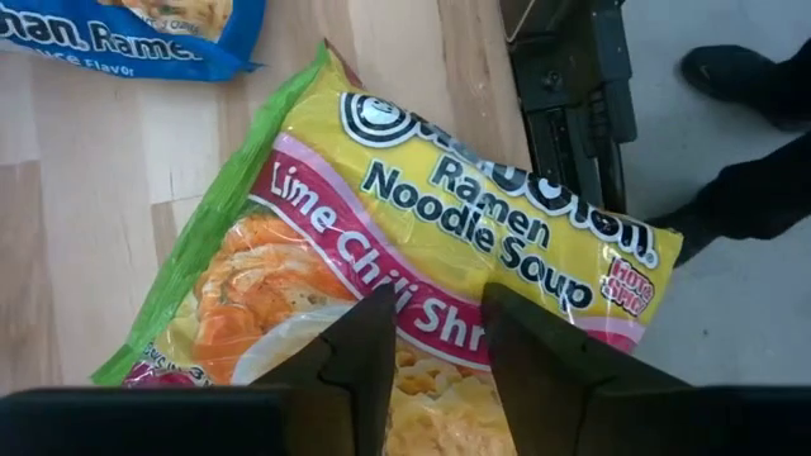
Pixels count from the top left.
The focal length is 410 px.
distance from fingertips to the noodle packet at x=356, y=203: 0.035 metres
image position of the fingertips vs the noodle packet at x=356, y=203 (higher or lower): lower
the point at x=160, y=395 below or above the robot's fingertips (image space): below
